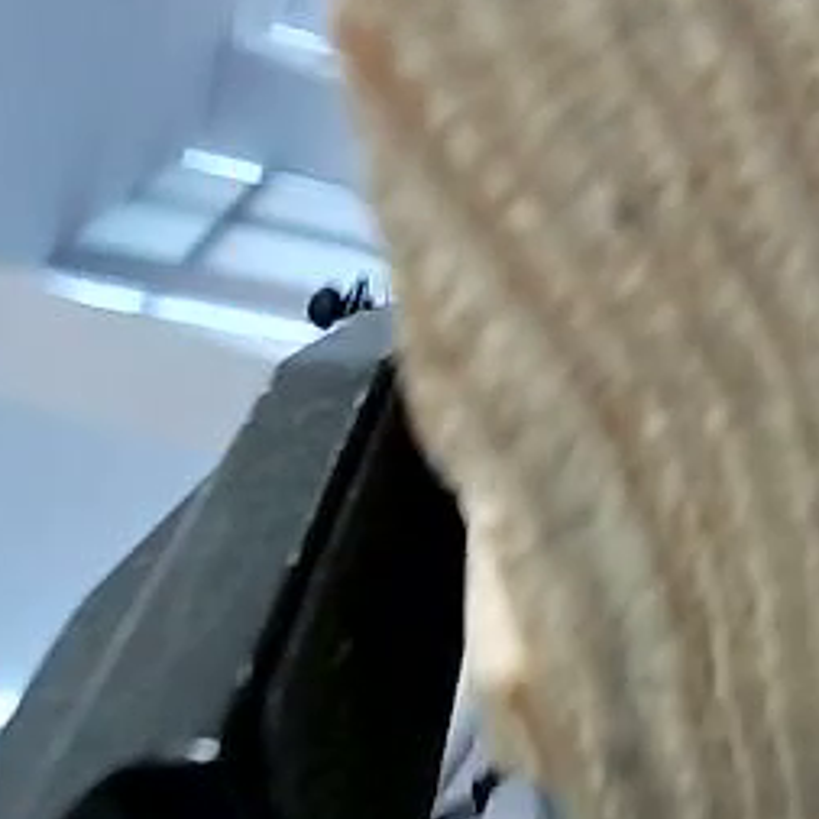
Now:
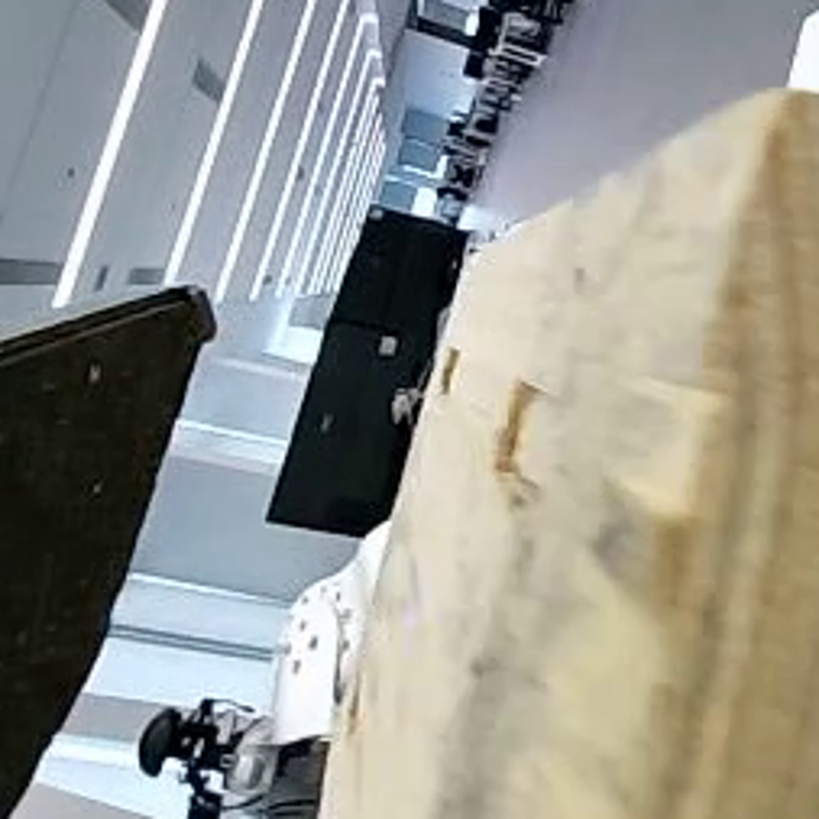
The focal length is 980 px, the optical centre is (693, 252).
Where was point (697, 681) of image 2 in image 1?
moved
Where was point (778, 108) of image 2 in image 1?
moved
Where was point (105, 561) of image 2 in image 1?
on the gripper
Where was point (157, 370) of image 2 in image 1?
on the gripper
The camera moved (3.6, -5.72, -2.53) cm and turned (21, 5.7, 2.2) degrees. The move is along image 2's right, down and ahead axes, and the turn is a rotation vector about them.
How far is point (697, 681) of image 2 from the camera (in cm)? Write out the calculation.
Same point in image 1: it moved, so can't triangulate
Estimated depth ≈ 7.2 cm
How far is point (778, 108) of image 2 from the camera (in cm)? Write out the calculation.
Same point in image 1: it moved, so can't triangulate
Estimated depth ≈ 8.8 cm
